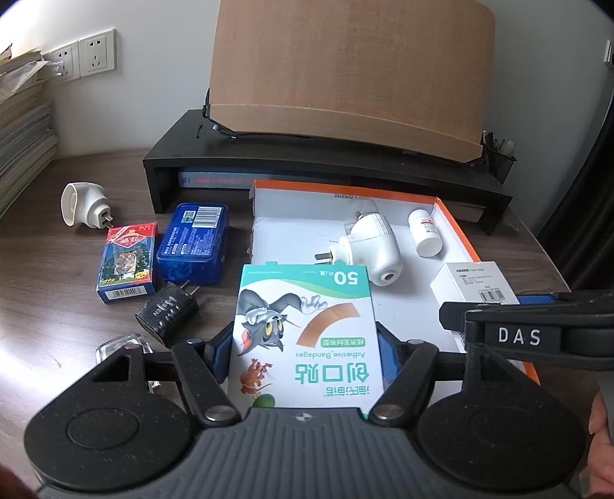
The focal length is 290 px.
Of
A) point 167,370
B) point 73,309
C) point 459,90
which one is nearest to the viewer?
point 167,370

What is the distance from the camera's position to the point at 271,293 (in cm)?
14.0

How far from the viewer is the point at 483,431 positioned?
0.150ft

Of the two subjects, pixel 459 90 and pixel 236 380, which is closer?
pixel 236 380

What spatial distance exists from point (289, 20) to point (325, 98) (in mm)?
115

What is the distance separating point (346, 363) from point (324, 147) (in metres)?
0.275

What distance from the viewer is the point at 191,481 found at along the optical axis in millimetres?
37

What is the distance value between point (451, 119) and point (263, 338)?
38.6 cm

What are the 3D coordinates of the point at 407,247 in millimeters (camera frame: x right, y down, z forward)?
(121, -17, 326)

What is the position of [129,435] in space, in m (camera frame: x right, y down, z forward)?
(-0.038, 0.038, 0.045)

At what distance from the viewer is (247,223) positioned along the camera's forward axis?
1.064ft

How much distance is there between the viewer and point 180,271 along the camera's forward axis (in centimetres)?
24.0

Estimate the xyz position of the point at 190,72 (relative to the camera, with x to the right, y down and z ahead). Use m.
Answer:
(-0.193, -0.316, 0.373)

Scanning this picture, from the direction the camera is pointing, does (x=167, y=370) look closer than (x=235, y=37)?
Yes

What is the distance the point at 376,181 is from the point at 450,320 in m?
0.209

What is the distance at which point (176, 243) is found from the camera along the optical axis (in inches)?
9.59

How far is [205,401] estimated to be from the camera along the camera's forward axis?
0.065 meters

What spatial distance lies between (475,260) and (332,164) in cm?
18.3

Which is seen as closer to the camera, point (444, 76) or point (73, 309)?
point (73, 309)

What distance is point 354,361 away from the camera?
11.7 cm

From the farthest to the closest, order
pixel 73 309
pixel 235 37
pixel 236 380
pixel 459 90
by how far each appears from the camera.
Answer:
pixel 459 90 > pixel 235 37 > pixel 73 309 > pixel 236 380

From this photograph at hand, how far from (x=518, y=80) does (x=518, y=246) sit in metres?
0.362

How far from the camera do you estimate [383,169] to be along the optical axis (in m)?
0.306
